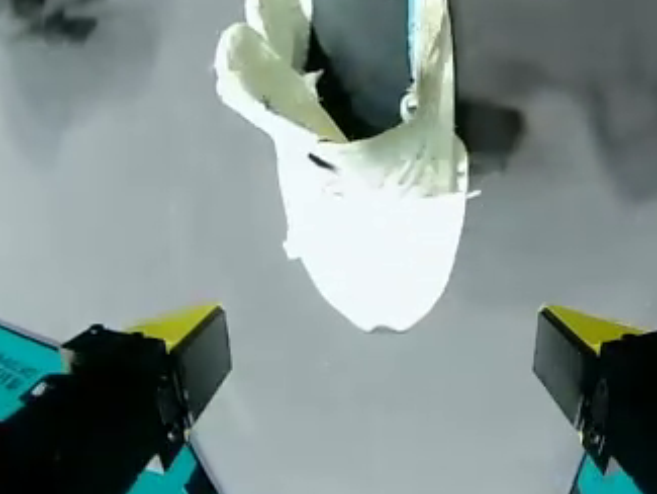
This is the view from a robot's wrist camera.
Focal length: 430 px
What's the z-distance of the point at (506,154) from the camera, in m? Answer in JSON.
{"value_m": 0.243}
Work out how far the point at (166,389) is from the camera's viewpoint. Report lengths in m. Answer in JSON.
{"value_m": 0.085}
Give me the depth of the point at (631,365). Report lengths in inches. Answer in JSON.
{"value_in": 2.4}
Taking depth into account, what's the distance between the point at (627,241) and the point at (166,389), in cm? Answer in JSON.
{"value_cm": 28.7}
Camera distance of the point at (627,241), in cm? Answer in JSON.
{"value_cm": 24.4}
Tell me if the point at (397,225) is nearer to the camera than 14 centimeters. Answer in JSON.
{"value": false}
